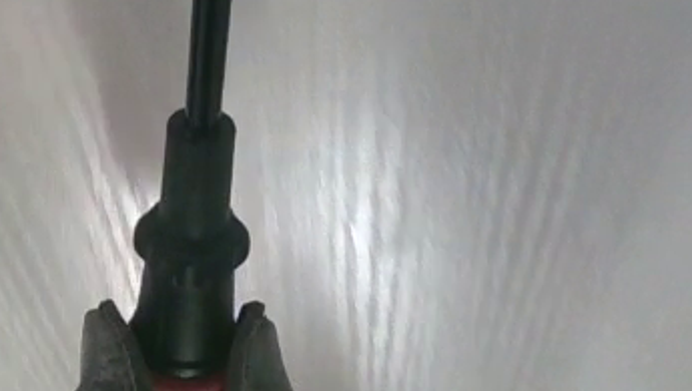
Which sits in front relative to the camera, pixel (255, 49) or pixel (456, 165)? Tell me briefly. Going with pixel (255, 49).
In this picture, how far from the camera is pixel (325, 1) (m)? Tell me briefly. Close to 0.15 m.
Give me the direct distance from pixel (255, 49) to pixel (652, 245). In m, please. Tell me briefly. Roughly 0.11 m.
distance camera pixel (125, 45)
In m, please. Tell me briefly. The depth is 0.15 m.
Judge whether pixel (398, 255) lies more than 0.088 m away from the camera. Yes
How far away from the viewer does pixel (652, 245) sit (m)? Tell me briefly. Depth: 0.22 m.
